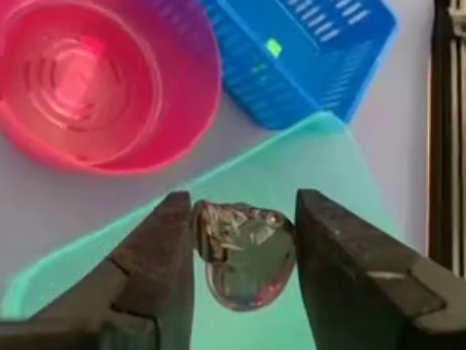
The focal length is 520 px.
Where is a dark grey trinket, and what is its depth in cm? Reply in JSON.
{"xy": [243, 254], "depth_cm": 9.7}
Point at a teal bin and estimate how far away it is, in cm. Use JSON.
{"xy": [224, 326], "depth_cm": 27.2}
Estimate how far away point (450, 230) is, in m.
0.377
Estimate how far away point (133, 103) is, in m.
0.277
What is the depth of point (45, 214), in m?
0.240
